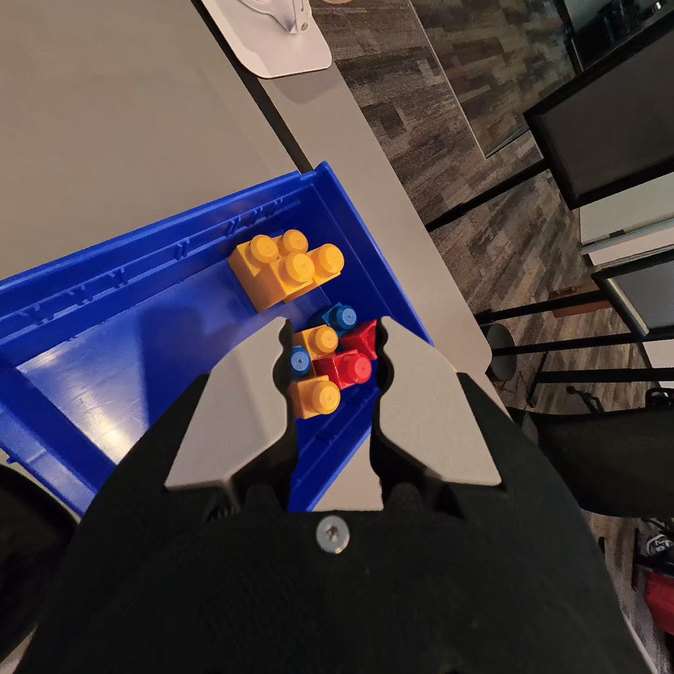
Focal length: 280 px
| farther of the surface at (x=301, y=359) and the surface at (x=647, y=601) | The surface at (x=647, y=601) |
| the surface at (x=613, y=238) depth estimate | 118.0 inches |
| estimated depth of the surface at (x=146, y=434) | 2.9 inches |
